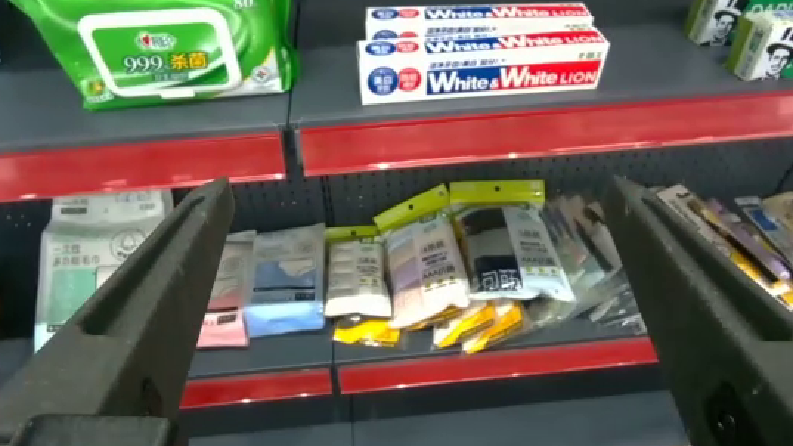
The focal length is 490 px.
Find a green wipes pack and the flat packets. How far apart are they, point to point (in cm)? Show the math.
Green wipes pack: at (158, 31), depth ≈ 38.5 cm
Flat packets: at (423, 263), depth ≈ 74.6 cm
Gap across the image ≈ 32.6 cm
Depth gap = 74.6 - 38.5 = 36.1 cm
Straight-line distance = sqrt(gap across the image^2 + depth gap^2) = sqrt(32.6^2 + 36.1^2) = 48.6 cm
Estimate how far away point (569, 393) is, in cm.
104.7
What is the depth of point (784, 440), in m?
0.068
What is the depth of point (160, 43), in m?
0.392
